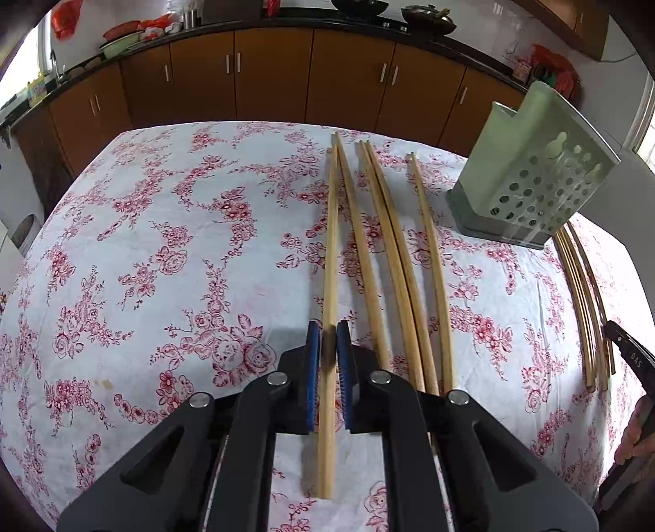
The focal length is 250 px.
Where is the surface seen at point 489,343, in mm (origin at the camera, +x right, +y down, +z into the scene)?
(108, 51, 137)

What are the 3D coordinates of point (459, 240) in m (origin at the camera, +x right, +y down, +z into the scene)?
(0.108, -0.021, 0.186)

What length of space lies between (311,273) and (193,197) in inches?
4.60

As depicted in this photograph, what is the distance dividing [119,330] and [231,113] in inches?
54.90

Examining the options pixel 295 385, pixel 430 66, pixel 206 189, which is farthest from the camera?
pixel 430 66

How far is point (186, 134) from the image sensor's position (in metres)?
0.23

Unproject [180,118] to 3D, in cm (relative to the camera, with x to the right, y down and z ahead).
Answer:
(-85.6, -86.4, 111.0)

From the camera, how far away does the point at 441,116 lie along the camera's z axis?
1.08 metres

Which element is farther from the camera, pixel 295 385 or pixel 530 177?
pixel 530 177

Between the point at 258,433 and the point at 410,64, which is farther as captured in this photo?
the point at 410,64

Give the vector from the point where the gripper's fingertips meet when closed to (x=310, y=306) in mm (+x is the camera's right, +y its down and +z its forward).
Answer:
(-9, -12, 9)

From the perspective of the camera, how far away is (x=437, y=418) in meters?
0.07

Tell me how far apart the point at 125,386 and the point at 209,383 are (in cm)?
5.4

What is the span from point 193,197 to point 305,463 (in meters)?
0.20

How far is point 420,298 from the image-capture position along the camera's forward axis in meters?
0.15

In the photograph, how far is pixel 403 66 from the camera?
2.895 feet

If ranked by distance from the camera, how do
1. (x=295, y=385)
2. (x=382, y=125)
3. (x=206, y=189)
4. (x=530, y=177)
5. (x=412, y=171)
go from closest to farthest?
1. (x=295, y=385)
2. (x=530, y=177)
3. (x=206, y=189)
4. (x=412, y=171)
5. (x=382, y=125)

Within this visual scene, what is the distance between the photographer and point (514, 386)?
120 mm

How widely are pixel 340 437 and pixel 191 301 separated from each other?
0.355ft

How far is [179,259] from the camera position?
5.68 inches

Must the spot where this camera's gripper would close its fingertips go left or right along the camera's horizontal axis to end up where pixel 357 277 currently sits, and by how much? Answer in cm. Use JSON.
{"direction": "right", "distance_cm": 1.9}

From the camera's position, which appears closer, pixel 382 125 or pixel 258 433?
pixel 258 433

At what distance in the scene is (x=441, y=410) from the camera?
0.211 ft

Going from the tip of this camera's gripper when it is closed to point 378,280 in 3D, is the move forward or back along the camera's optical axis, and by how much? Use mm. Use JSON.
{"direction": "forward", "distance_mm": 24}

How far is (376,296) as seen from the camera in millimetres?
146

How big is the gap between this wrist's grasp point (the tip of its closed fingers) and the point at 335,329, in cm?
0.5

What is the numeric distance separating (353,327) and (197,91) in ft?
4.83
